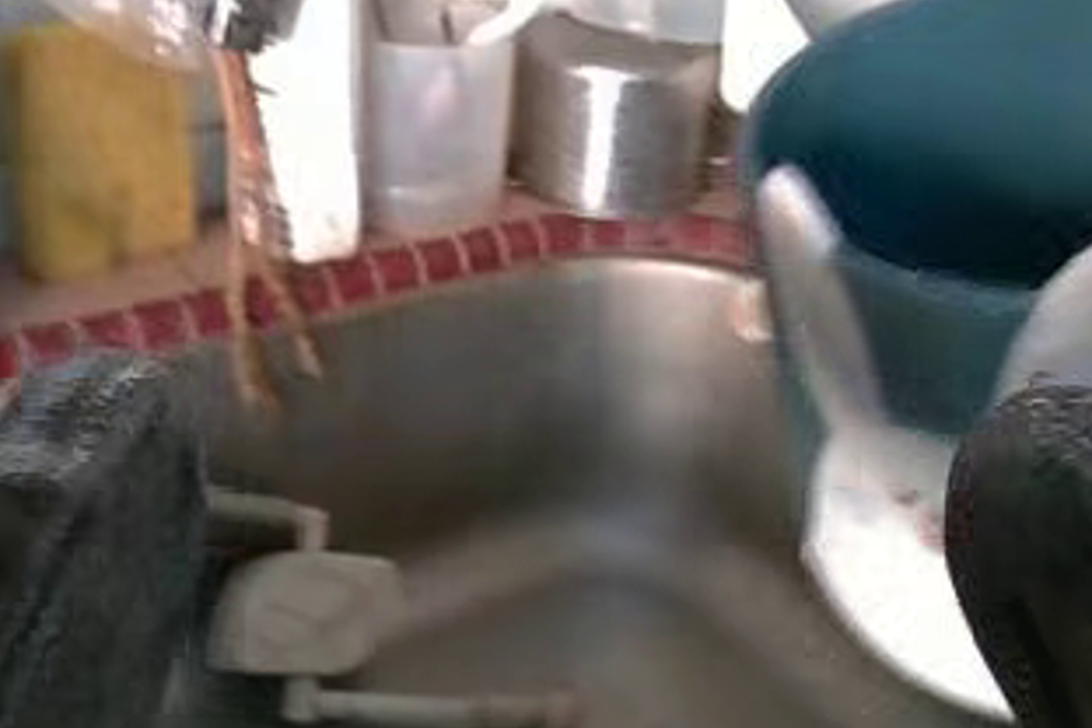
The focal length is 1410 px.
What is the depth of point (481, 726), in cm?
54.7
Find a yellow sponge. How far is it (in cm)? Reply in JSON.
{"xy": [92, 120], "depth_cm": 50.6}
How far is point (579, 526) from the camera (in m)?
0.633
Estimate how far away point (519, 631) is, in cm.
60.1
